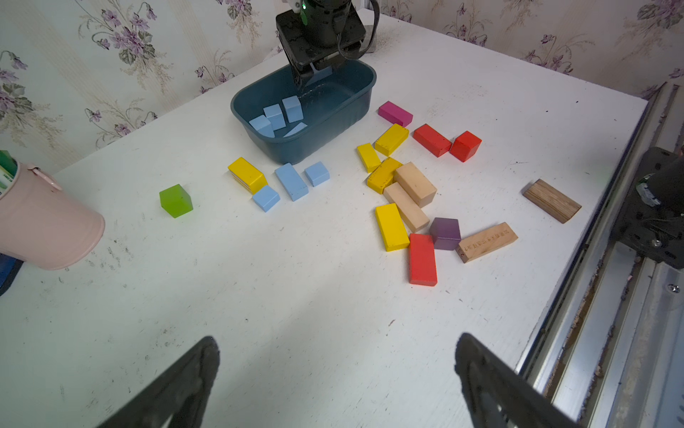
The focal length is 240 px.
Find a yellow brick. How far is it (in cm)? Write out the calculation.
Pixel: (395, 237)
Edges: (385, 205), (399, 249)
Span in pixels = √((399 − 385)² + (249 − 205)²) = 46 px
Real span ≈ 6.2 cm
Depth = focal length × real span / span in pixels = 240 × 6.2 / 46 = 32.3 cm
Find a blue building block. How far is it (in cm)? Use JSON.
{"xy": [293, 183], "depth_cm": 37.3}
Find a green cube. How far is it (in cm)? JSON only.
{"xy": [176, 202], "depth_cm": 35.2}
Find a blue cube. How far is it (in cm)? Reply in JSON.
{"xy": [274, 113], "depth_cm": 43.8}
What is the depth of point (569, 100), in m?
0.458
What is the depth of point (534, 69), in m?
0.517
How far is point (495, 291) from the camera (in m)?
0.288
